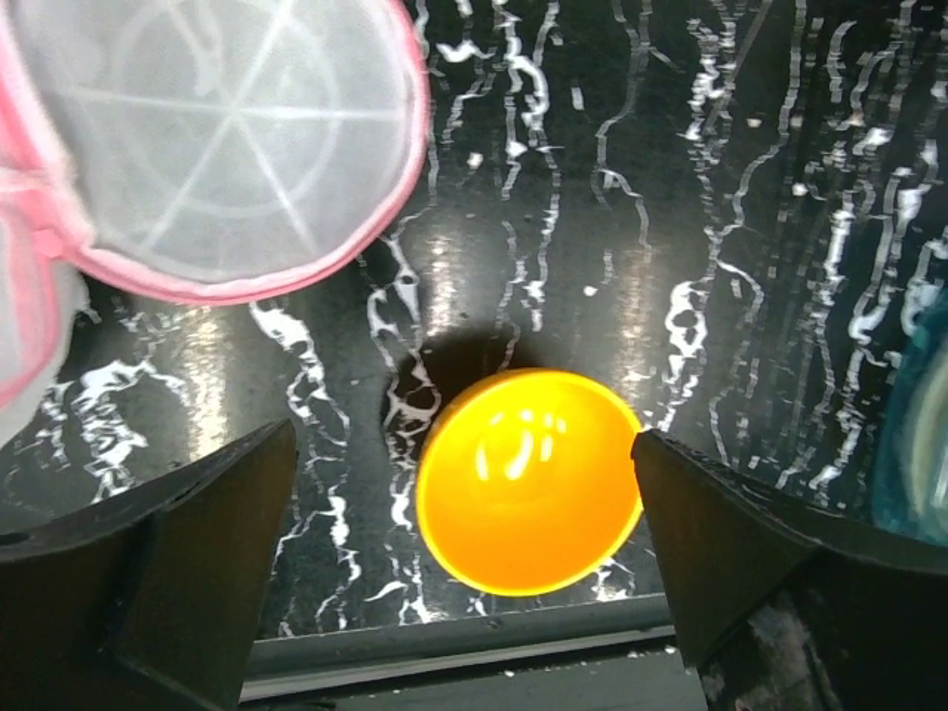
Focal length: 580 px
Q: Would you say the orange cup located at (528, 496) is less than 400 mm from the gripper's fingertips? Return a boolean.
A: True
